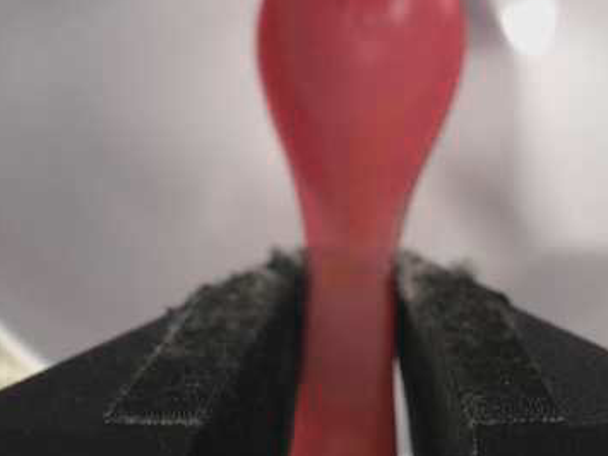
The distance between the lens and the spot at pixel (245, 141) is 0.23 m.
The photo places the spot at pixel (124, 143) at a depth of 0.23 m.
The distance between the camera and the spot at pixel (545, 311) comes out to 0.19 m.
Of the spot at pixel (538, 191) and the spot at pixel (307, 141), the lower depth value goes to the spot at pixel (307, 141).
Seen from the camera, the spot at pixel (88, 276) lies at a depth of 0.22 m.
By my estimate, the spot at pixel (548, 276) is 0.20 m from the camera.
